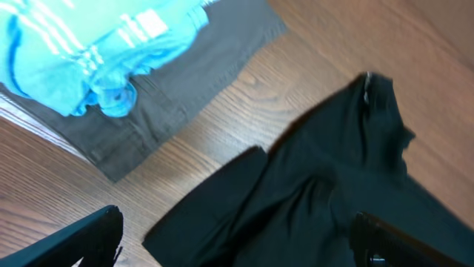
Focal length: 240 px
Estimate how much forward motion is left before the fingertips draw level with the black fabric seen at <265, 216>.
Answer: Approximately 172 mm.
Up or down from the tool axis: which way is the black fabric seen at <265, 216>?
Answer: Down.
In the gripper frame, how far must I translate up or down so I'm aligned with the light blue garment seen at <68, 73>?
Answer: Up: 29 mm.
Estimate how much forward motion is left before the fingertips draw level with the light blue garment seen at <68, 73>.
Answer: Approximately 137 mm.
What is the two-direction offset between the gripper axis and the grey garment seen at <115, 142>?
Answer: Left: 112 mm, down: 31 mm.
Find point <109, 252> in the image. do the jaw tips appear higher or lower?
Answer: Higher.
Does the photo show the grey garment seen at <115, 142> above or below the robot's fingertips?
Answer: Above.
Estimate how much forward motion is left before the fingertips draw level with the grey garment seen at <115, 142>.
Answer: Approximately 123 mm.
